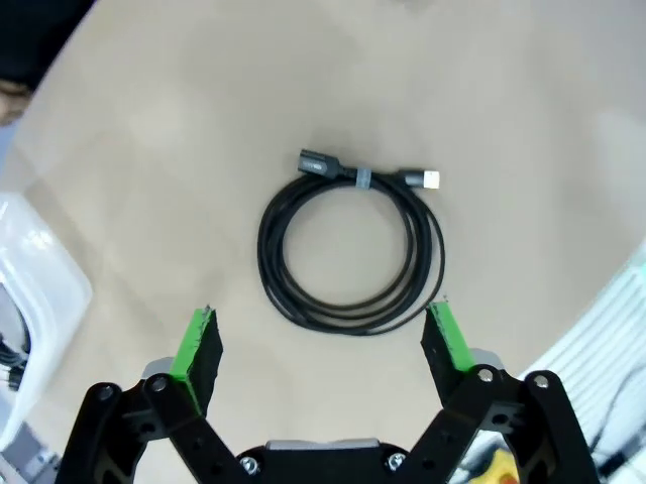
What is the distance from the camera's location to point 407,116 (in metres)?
0.29

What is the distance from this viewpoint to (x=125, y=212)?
1.062ft

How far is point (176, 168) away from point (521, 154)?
1.026ft

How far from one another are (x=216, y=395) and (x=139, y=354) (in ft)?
0.32

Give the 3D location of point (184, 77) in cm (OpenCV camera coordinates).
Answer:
(-12.5, -15.5, 29.1)

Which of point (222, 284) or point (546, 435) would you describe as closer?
point (546, 435)

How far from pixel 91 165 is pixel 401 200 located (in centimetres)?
30.5

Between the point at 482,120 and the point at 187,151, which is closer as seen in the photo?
the point at 482,120

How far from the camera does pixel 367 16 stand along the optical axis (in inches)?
10.64

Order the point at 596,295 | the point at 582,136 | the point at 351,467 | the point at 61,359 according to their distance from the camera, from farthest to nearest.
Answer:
the point at 61,359
the point at 596,295
the point at 582,136
the point at 351,467

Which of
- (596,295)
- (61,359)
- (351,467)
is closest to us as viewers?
(351,467)

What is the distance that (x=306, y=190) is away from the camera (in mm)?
300

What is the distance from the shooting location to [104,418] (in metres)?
0.08

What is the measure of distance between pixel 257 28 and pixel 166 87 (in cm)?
9.9

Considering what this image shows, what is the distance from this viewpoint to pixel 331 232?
0.32m

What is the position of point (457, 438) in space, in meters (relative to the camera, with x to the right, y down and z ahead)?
(0.032, 0.045, 0.075)

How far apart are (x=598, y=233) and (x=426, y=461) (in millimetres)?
347

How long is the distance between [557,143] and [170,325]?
1.376ft

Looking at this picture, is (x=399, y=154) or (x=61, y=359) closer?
(x=399, y=154)

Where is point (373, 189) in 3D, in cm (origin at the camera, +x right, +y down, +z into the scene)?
(4.4, -5.0, 30.3)

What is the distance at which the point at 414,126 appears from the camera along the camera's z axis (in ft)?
0.95

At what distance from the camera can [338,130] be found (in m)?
0.29

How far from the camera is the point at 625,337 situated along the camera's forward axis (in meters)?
0.47
